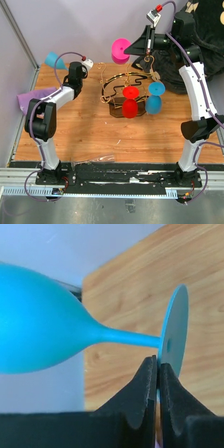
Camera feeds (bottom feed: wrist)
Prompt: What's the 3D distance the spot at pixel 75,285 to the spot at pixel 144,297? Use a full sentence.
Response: A string stretched from the spot at pixel 75,285 to the spot at pixel 144,297 would measure 19.4 cm.

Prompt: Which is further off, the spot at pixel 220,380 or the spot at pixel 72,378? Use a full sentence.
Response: In this photo, of the spot at pixel 220,380 and the spot at pixel 72,378, the more distant one is the spot at pixel 72,378.

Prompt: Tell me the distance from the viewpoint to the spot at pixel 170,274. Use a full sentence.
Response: The camera is separated from the spot at pixel 170,274 by 35.6 cm.

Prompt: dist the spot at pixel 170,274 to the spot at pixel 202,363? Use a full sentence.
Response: Taking depth into account, the spot at pixel 170,274 and the spot at pixel 202,363 are 12.8 cm apart.

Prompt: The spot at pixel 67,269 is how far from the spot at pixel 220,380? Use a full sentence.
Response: Taking depth into account, the spot at pixel 220,380 and the spot at pixel 67,269 are 32.3 cm apart.

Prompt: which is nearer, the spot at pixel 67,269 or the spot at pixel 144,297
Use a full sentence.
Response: Comparing the spot at pixel 67,269 and the spot at pixel 144,297, the smaller distance from the camera belongs to the spot at pixel 144,297.

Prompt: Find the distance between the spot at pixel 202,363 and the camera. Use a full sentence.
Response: Seen from the camera, the spot at pixel 202,363 lies at a depth of 29.8 cm.

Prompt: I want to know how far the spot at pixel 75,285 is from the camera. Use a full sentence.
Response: Along the camera's viewing axis, the spot at pixel 75,285 is 54.2 cm out.

